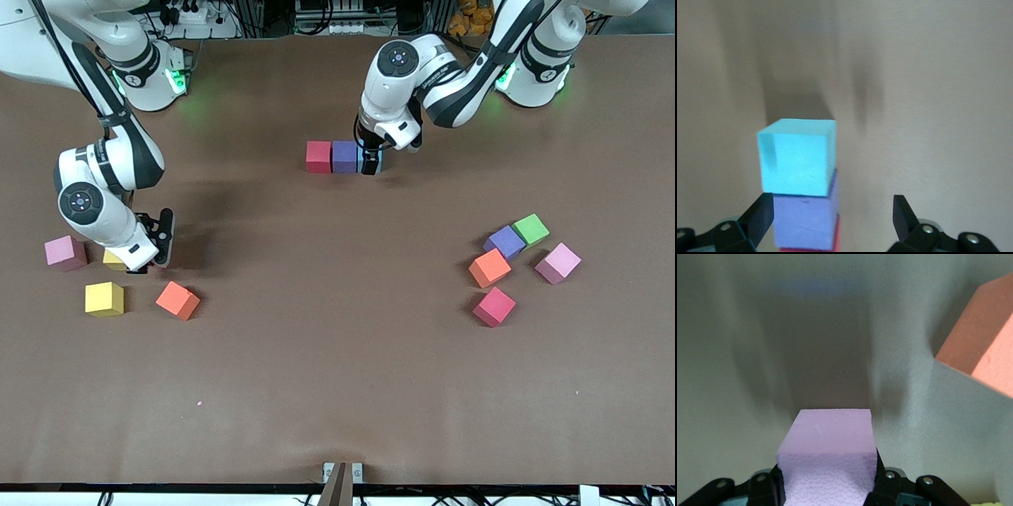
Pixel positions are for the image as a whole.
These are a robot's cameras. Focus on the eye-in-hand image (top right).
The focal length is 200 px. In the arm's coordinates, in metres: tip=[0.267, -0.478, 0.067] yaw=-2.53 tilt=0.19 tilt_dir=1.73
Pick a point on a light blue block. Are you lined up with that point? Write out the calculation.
Light blue block: pixel (799, 156)
Where the gripper would land: (842, 164)
Gap right in the picture ≈ -0.030 m
Gap up in the picture ≈ 0.036 m
Picture right, in the arm's axes = (cos(yaw), sin(yaw)) = (cos(-2.53), sin(-2.53)) = (-0.819, -0.574)
Picture up, in the arm's axes = (-sin(yaw), cos(yaw)) = (0.574, -0.819)
Move = gap right × picture right + gap up × picture up = -0.030 × (-0.819, -0.574) + 0.036 × (0.574, -0.819) = (0.045, -0.012) m
Target = tip + move = (0.267, -0.478) + (0.045, -0.012) = (0.312, -0.490) m
Length of the move = √(0.045² + (-0.012)²) = 0.047 m
Lined up (within 0.02 m)? 0.047 ≥ 0.02, so no
